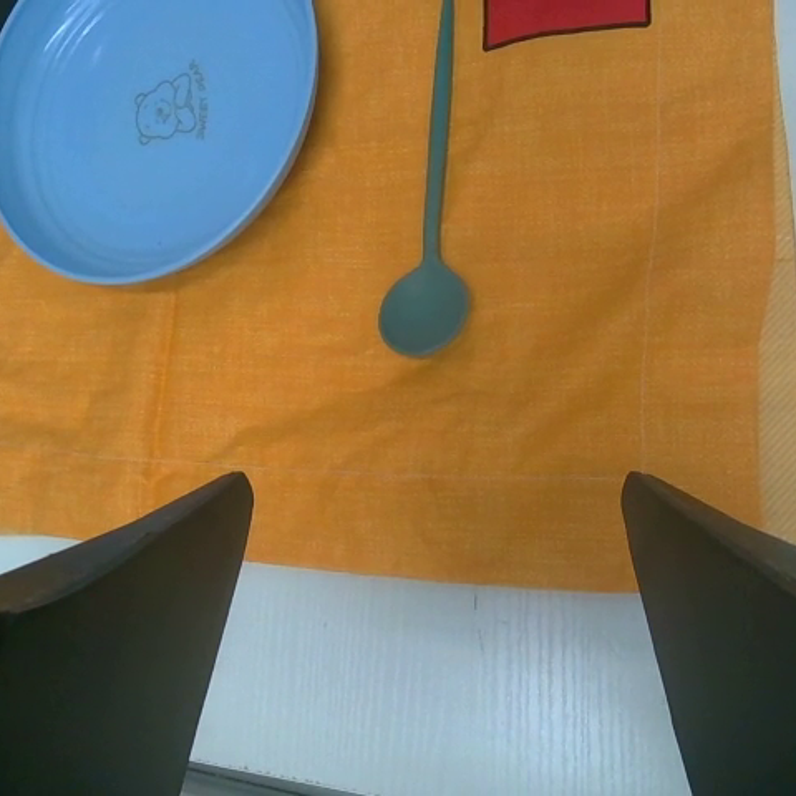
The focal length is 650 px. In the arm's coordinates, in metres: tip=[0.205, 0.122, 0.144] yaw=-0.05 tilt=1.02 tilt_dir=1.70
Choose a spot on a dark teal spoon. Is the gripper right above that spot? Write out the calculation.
Dark teal spoon: at (425, 307)
Where the gripper would land: (518, 480)
Offset right in the picture ≈ -0.041 m
Offset up in the picture ≈ 0.077 m
Picture right, in the arm's axes = (cos(yaw), sin(yaw)) = (cos(-0.05), sin(-0.05)) = (0.999, -0.050)
Picture up, in the arm's axes = (-sin(yaw), cos(yaw)) = (0.050, 0.999)
Move = offset right * picture right + offset up * picture up = -0.041 * (0.999, -0.050) + 0.077 * (0.050, 0.999) = (-0.037, 0.079) m
Goal = tip + move = (0.205, 0.122) + (-0.037, 0.079) = (0.168, 0.201) m
Distance to move = sqrt((-0.037)^2 + 0.079^2) = 0.087 m
Lined up (within 0.02 m)? 0.087 >= 0.02, so no
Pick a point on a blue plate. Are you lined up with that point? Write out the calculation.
Blue plate: at (145, 123)
Where the gripper would land: (518, 480)
Offset right in the picture ≈ -0.197 m
Offset up in the picture ≈ 0.189 m
Picture right, in the arm's axes = (cos(yaw), sin(yaw)) = (cos(-0.05), sin(-0.05)) = (0.999, -0.050)
Picture up, in the arm's axes = (-sin(yaw), cos(yaw)) = (0.050, 0.999)
Move = offset right * picture right + offset up * picture up = -0.197 * (0.999, -0.050) + 0.189 * (0.050, 0.999) = (-0.187, 0.199) m
Goal = tip + move = (0.205, 0.122) + (-0.187, 0.199) = (0.018, 0.321) m
Distance to move = sqrt((-0.187)^2 + 0.199^2) = 0.273 m
Lined up (within 0.02 m)? 0.273 >= 0.02, so no
